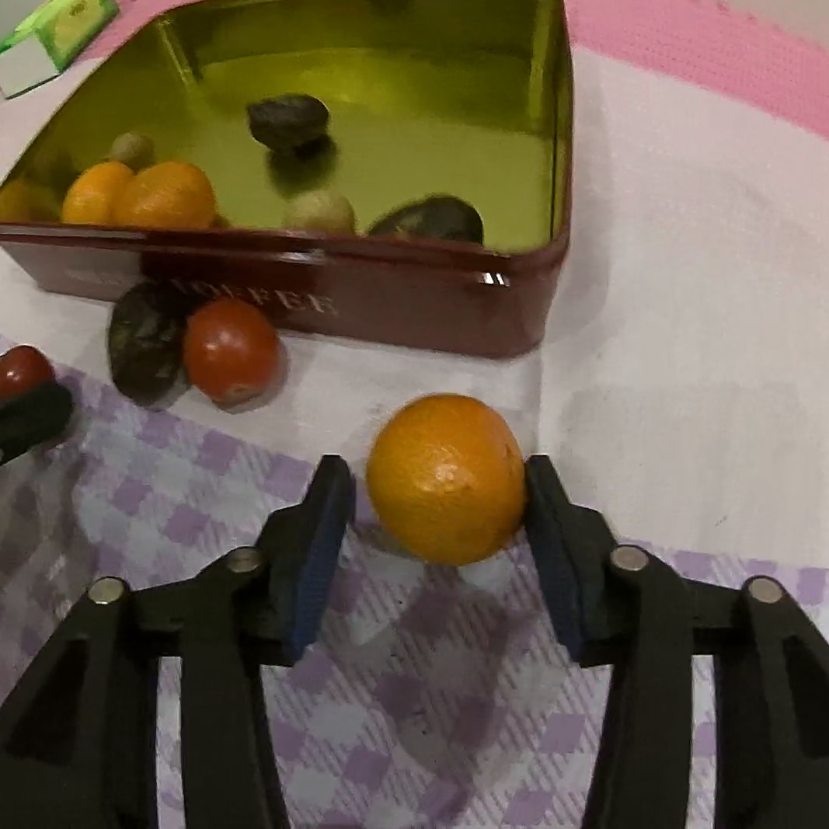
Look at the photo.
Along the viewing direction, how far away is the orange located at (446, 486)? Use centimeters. 9.9 centimeters
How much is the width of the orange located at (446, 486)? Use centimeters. 3.7 centimeters
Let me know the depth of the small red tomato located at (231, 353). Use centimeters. 13.0 centimeters
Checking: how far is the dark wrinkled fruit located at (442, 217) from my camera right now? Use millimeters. 136 millimeters
